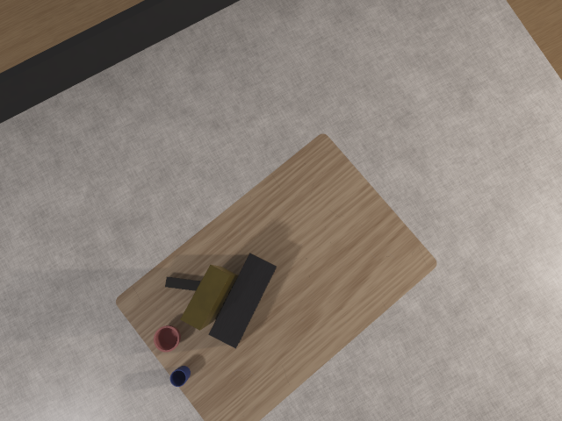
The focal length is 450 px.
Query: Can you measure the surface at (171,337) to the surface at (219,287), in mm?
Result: 220
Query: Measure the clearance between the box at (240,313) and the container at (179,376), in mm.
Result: 89
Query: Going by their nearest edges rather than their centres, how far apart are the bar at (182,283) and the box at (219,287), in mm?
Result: 9
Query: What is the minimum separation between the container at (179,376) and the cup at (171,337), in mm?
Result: 37
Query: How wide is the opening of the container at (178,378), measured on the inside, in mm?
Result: 29
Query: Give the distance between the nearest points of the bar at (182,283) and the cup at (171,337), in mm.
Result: 74
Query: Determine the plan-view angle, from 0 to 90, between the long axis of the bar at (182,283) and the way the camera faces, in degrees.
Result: 84
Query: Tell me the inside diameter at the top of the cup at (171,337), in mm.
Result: 43
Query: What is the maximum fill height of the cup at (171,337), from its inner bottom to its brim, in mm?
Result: 38
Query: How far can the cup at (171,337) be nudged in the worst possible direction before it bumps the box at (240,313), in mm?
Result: 63
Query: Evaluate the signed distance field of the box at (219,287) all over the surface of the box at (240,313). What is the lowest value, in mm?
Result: 6
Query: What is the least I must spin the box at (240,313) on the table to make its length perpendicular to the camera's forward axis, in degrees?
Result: 64
